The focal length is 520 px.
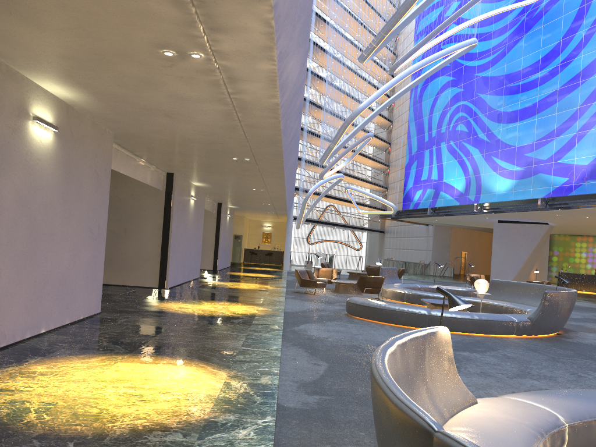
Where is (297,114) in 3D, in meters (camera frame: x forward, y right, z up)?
(9.60, -0.01, 2.35)

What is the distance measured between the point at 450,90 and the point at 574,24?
10572 mm

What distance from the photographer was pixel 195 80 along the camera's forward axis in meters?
6.25

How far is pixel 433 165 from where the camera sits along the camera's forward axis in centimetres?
3737

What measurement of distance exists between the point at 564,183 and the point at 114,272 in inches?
866

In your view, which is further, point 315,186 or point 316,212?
point 316,212

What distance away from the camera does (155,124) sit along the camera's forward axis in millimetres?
8856

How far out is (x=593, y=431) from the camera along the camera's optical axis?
406cm

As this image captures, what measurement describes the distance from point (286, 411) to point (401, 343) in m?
1.88

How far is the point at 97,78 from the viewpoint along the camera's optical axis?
6460mm

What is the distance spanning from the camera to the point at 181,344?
7502mm

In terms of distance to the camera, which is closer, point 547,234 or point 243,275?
point 243,275

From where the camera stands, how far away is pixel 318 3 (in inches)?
1786

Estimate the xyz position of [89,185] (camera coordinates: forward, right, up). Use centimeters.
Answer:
(884, -358, 95)

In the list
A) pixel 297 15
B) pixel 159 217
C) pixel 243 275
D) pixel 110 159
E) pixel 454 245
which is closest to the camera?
pixel 297 15

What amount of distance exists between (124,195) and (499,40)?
2621 centimetres

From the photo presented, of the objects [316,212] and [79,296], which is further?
[316,212]

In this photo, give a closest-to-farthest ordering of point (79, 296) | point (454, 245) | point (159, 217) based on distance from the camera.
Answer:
1. point (79, 296)
2. point (159, 217)
3. point (454, 245)

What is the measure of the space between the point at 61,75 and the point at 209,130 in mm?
2939

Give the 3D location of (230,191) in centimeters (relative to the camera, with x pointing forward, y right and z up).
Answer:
(1979, -260, 192)

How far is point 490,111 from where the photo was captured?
31.8 meters

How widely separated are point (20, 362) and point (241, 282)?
1388 cm

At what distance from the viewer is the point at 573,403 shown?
4.23m
